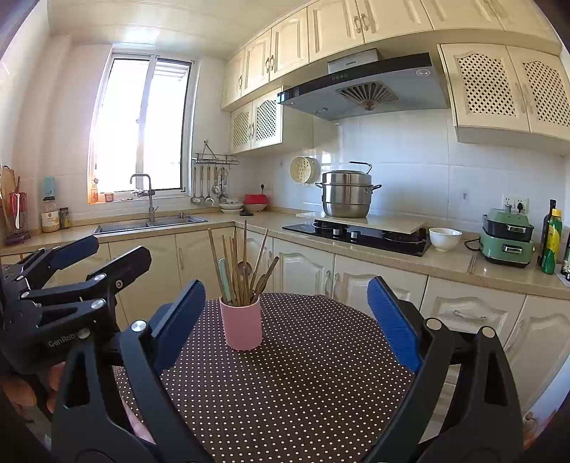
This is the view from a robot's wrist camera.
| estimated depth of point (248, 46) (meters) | 1.459 |
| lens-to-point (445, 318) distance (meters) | 0.556 |
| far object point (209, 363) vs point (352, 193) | point (352, 193) |
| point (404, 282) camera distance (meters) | 0.678 |
